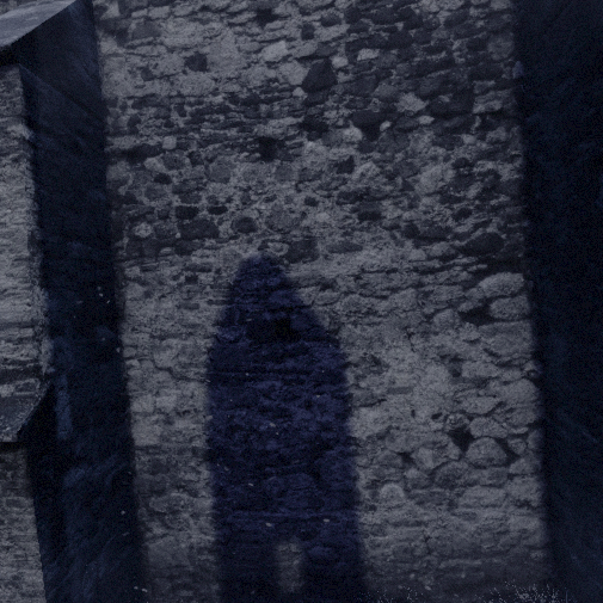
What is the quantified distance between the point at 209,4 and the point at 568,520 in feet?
17.2

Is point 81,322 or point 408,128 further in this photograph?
point 408,128

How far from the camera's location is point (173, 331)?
11.4 feet

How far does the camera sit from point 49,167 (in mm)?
2747

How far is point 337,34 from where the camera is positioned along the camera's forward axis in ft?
10.9

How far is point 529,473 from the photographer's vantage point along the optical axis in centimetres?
330

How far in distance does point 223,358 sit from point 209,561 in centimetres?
192

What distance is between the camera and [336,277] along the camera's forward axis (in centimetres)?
337

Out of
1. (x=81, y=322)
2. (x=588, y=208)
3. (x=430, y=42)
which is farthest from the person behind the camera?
(x=430, y=42)

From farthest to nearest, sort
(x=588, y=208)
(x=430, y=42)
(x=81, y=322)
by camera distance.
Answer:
(x=430, y=42), (x=81, y=322), (x=588, y=208)

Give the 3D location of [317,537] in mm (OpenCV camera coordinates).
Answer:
(133, 2134, 3427)

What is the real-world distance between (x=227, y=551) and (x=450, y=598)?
2.01 m

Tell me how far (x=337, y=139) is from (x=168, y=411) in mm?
2880

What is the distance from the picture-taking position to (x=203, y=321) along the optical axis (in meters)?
3.45

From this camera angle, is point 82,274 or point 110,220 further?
point 110,220

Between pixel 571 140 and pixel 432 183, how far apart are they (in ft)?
3.09

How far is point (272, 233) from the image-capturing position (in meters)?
3.39

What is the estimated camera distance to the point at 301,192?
133 inches

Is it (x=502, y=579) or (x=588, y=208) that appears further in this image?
(x=502, y=579)

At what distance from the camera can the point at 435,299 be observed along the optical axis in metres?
3.32

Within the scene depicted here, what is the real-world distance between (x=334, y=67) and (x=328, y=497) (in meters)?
3.77

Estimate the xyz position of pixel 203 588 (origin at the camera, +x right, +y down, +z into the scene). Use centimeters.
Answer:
(-92, 269, 351)

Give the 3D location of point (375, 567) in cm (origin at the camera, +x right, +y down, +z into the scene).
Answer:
(65, 237, 340)
